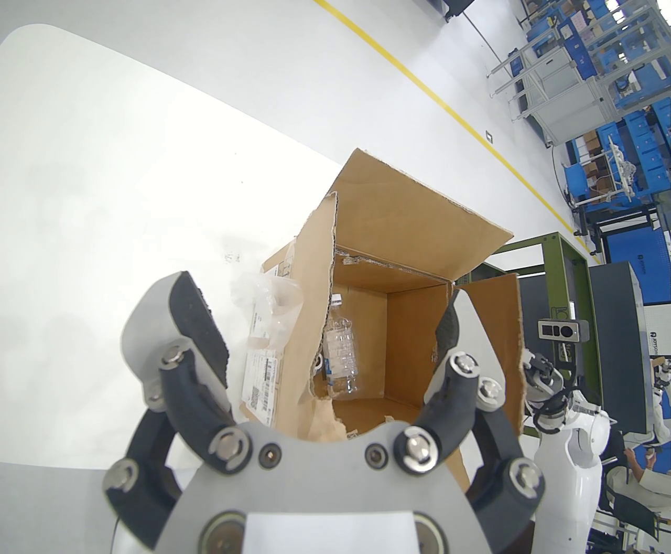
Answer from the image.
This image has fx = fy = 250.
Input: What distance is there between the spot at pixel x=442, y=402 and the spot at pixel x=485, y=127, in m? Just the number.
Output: 3.358
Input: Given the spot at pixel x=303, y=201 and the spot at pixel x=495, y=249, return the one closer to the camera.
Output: spot at pixel x=495, y=249
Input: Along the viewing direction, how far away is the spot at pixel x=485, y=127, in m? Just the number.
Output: 2.518
